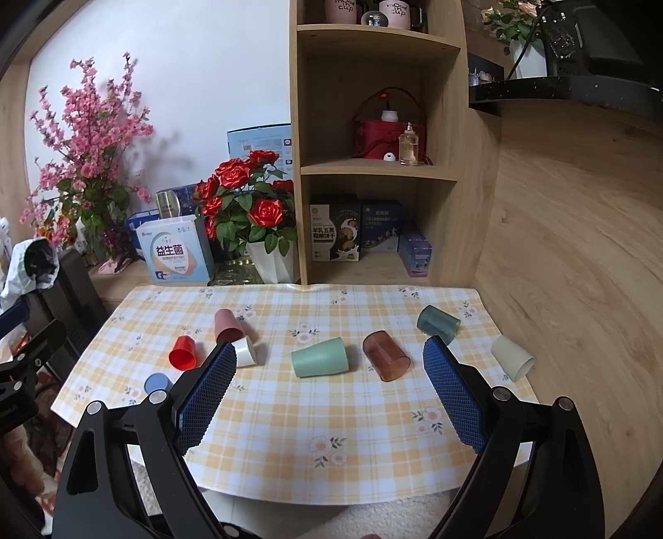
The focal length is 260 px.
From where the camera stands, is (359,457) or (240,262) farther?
(240,262)

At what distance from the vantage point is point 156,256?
0.801 meters

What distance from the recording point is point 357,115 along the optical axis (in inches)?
28.98

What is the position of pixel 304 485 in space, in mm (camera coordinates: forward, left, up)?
(303, 36, -331)

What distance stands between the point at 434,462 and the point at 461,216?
609 millimetres

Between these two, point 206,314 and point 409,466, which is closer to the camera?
point 409,466

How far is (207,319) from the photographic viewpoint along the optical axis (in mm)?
649

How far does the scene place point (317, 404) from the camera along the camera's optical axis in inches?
17.40

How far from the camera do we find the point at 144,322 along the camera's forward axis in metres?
0.626

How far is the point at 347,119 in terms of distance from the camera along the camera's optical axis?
31.25 inches

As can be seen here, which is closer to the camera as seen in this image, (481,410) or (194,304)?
(481,410)

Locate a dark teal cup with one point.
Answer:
[438,324]

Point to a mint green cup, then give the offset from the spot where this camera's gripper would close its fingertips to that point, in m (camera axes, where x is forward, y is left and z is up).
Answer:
(320, 358), offset (0.346, 0.014, -0.121)

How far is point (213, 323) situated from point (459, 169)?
77.4 centimetres

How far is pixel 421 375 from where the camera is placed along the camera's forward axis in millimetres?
488

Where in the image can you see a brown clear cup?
(386, 355)

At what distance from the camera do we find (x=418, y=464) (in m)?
0.322

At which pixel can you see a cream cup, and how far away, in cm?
(513,358), 43.6 cm

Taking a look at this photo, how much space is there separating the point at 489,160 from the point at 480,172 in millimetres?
46

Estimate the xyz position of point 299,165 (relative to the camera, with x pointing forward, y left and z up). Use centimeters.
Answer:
(57.3, 6.7, 26.6)

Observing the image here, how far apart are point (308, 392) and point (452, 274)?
55.6cm
